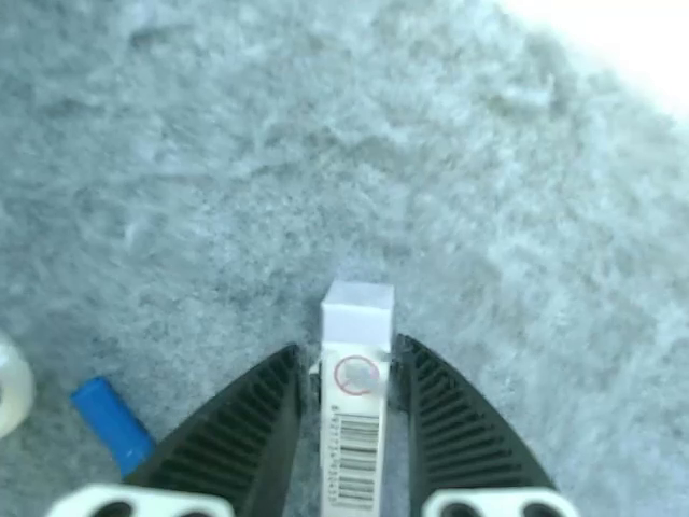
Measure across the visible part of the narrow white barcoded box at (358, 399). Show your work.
Physical span: about 1.4 cm
Edges: (322, 398), (386, 400)
Span in pixels = sqrt((386 - 322)^2 + (400 - 398)^2) = 64 px
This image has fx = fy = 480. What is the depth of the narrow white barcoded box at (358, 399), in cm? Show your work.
Depth = focal length * physical span / span in pixels = 480 * 1.4 / 64 = 10.5 cm
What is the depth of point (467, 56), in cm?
10.0
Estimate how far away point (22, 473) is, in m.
0.14
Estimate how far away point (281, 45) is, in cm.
10.1
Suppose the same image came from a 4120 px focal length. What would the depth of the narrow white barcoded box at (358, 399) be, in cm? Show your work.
Depth = focal length * physical span / span in pixels = 4120 * 1.4 / 64 = 90.1 cm
